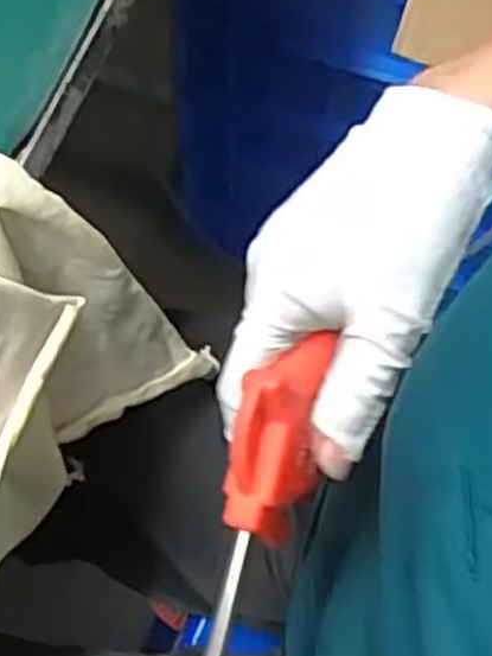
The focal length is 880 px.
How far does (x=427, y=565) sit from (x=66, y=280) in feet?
0.675

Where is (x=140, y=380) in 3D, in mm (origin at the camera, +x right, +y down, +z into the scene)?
(-52, 26, 431)

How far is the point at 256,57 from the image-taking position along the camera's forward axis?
78.9 cm

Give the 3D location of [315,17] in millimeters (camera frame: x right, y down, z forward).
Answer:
(56, -255, 736)

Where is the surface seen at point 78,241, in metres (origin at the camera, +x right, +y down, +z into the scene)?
(-0.068, -0.035, 0.355)

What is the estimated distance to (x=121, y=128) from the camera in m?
1.170

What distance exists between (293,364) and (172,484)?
0.886 ft

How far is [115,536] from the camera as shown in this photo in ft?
1.672

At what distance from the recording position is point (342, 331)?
0.301 metres

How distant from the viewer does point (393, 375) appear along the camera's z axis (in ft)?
0.964

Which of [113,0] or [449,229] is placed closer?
[449,229]

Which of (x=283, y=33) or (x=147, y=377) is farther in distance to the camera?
(x=283, y=33)

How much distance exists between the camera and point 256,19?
0.754m

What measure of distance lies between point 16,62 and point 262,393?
0.180m

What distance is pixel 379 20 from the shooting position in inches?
28.59

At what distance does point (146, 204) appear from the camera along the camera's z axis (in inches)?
51.41

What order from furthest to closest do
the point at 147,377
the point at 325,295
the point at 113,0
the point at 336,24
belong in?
the point at 336,24 → the point at 147,377 → the point at 113,0 → the point at 325,295

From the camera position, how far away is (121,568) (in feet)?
1.698

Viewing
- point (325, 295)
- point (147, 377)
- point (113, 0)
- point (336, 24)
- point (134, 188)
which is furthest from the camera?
point (134, 188)

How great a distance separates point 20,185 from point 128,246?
1036 mm

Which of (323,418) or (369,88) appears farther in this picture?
(369,88)

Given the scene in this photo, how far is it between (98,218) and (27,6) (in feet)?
3.144

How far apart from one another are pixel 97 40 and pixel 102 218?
0.960 meters
